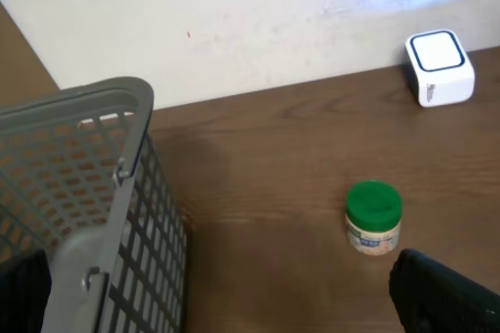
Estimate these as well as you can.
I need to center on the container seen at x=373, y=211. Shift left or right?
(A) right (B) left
(A)
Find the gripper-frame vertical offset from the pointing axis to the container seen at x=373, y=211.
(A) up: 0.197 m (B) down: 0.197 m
(B)
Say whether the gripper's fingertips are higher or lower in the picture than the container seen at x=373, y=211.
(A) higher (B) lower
(B)
